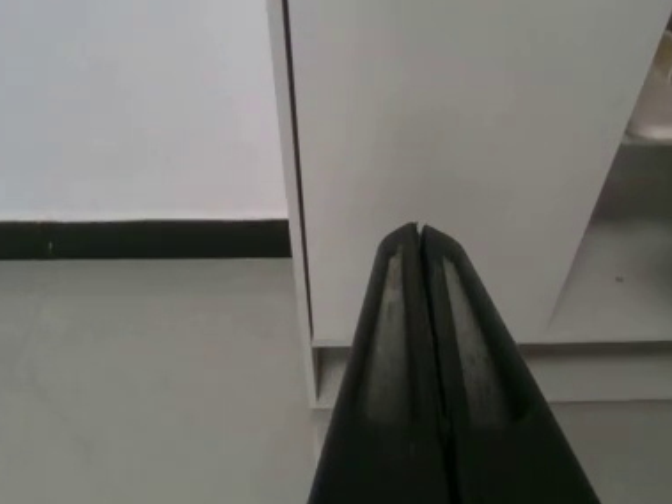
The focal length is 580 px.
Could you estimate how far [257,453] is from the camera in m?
0.626

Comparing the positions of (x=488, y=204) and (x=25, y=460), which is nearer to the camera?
(x=488, y=204)

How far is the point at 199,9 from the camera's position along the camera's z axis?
23.45 inches

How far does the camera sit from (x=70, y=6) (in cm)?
59.9

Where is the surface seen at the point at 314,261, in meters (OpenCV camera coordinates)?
(-0.016, 0.008, 0.468)

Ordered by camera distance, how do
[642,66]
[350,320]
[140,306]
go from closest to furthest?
[642,66]
[350,320]
[140,306]

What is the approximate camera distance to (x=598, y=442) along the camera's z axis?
0.623 m

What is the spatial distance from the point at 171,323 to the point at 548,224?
19.31 inches

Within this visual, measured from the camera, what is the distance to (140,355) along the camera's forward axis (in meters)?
0.717

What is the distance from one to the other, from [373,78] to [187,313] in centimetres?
48.8

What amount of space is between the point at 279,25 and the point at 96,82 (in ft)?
1.298

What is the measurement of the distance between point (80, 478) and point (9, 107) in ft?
1.350

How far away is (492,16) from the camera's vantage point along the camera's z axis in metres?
0.335

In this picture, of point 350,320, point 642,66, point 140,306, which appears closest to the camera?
point 642,66

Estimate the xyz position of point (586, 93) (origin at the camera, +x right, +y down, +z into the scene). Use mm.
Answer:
(162, -103, 372)

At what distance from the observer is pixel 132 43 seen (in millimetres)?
623

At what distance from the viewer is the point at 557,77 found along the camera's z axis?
0.363 metres

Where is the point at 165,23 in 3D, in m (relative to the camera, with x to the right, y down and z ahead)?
(-0.170, -0.229, 0.607)

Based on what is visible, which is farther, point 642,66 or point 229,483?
point 229,483

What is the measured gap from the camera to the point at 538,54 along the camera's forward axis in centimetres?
35.2

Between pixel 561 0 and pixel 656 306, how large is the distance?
0.391 m

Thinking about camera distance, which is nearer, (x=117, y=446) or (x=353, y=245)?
(x=353, y=245)

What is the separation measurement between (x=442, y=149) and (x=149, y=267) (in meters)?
0.535
